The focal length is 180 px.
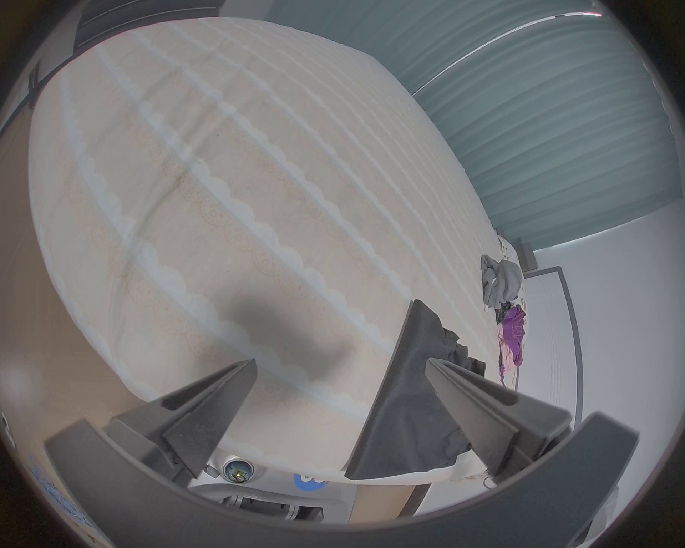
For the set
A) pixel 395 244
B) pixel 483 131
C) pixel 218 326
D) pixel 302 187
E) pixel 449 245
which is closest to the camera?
pixel 218 326

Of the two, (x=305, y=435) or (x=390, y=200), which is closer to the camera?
(x=305, y=435)

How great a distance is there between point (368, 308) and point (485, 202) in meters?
1.75

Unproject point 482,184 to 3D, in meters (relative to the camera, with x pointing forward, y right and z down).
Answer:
(1.186, 1.147, -0.727)

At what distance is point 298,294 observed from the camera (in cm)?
15.2

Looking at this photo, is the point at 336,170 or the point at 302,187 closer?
the point at 302,187

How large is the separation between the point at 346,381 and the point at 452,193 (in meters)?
0.63

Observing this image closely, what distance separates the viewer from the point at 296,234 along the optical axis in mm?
164

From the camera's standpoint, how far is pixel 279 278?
0.14 m

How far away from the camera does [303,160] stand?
0.19 metres

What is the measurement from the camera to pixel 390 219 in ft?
0.84

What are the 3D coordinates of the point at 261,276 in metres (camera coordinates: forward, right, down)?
(0.137, -0.062, 0.001)

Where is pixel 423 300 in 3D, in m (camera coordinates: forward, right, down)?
(0.265, 0.123, 0.039)

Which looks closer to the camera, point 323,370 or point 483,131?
point 323,370

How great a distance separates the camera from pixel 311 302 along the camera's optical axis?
157 mm

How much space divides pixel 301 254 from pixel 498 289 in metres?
0.60

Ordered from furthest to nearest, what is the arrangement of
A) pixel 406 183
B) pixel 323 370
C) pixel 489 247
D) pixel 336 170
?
pixel 489 247
pixel 406 183
pixel 336 170
pixel 323 370

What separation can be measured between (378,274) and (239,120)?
237 mm

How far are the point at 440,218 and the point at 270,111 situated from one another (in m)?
0.39

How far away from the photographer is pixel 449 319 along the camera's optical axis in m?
0.31

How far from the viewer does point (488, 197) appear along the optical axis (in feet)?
4.06

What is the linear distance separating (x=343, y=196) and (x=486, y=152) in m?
1.56

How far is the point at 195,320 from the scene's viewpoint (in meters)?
0.10
